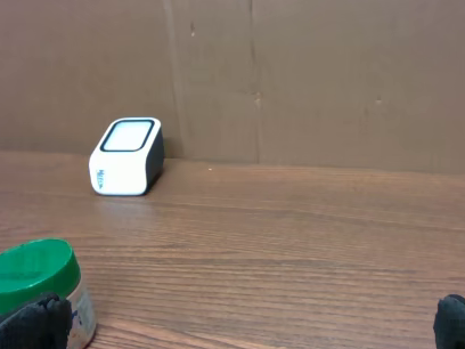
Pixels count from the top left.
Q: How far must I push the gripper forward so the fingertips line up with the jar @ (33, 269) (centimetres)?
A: 15 centimetres.
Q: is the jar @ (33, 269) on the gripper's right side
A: nope
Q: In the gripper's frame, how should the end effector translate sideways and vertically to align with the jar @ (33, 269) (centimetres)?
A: Left by 17 centimetres; down by 11 centimetres.
